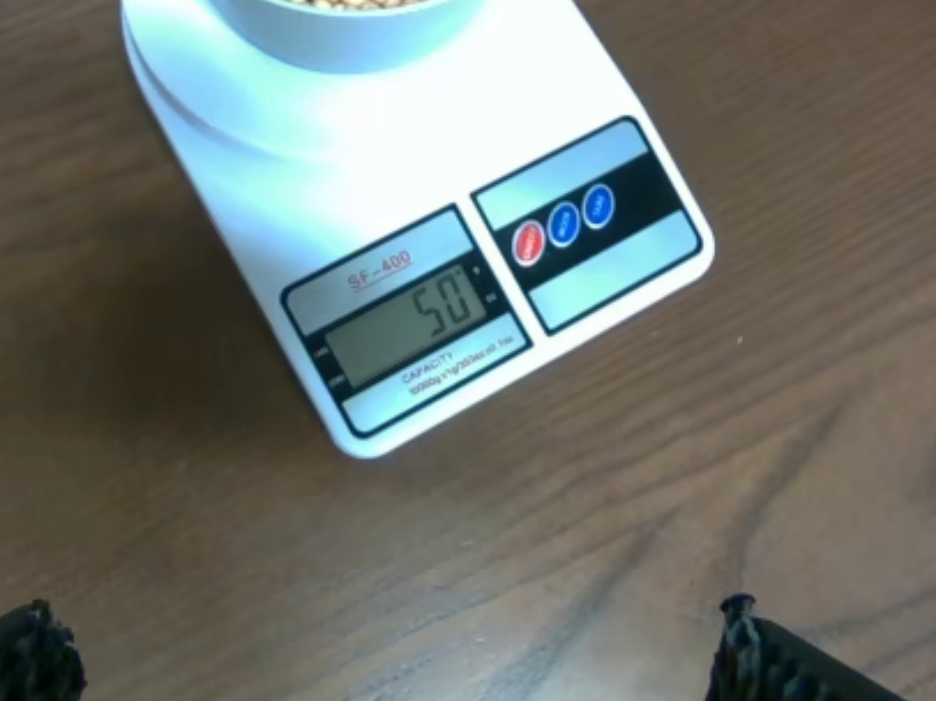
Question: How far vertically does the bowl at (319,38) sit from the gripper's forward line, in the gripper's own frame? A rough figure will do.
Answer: Up: 7cm.

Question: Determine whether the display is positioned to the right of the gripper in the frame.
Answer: Yes.

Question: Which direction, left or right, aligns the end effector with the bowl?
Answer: Left.

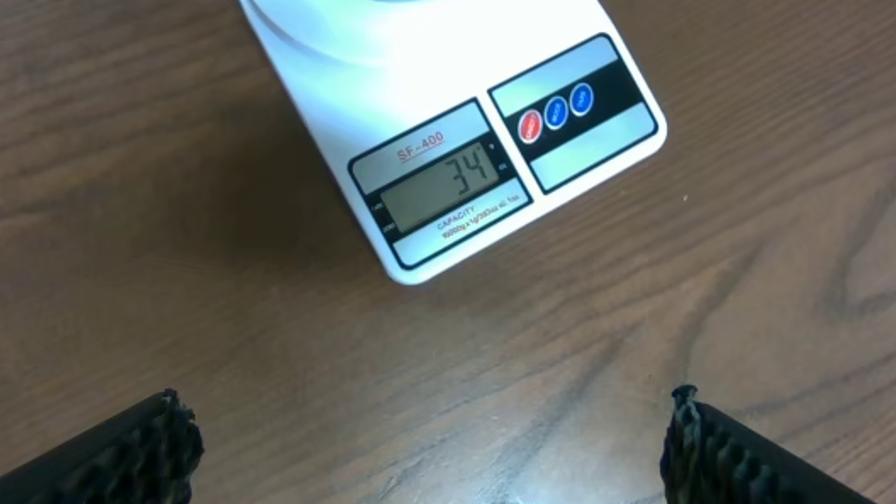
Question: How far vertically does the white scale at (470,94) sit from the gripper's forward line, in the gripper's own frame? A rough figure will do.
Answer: Up: 2cm.

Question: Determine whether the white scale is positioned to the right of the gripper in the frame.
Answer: Yes.

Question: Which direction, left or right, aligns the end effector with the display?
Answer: Right.

